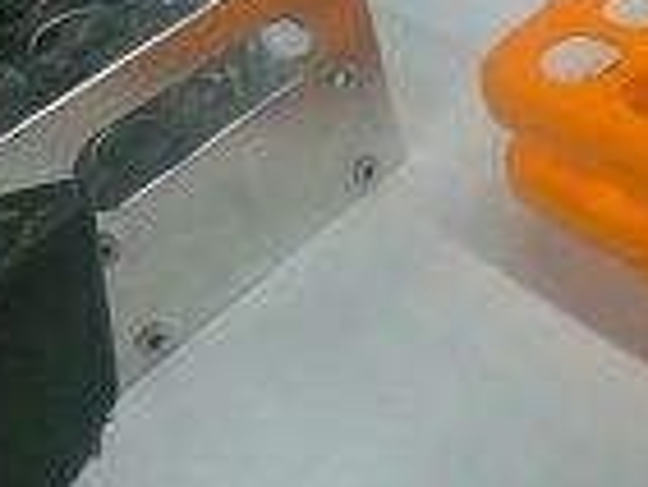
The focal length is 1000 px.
(1) Estimate depth: point (163, 351). Give it in cm. Answer in JSON.
Solution: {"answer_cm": 24.8}
(2) need distance point (163, 351) to point (71, 397)
Give it in cm. Answer in JSON.
Solution: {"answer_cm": 16.1}
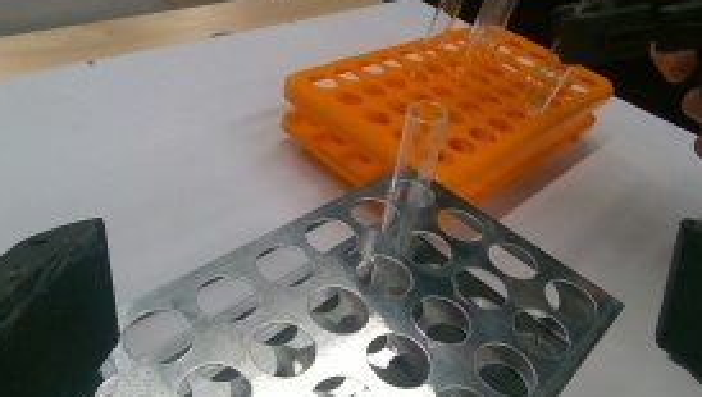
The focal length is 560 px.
(3) Estimate depth: point (470, 121). Give it in cm. Answer in JSON.
Solution: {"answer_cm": 34.0}
(4) need distance point (311, 375) to point (26, 42)
Give it in cm. Answer in JSON.
Solution: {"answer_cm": 42.3}
